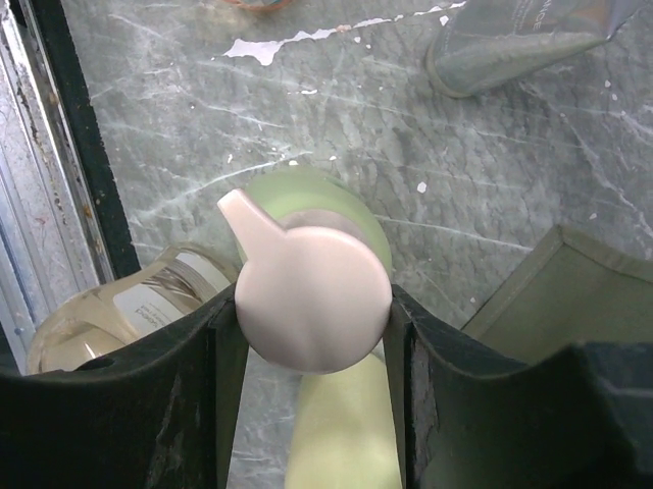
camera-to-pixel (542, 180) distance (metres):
0.292
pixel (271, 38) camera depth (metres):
0.274
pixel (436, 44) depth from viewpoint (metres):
0.244
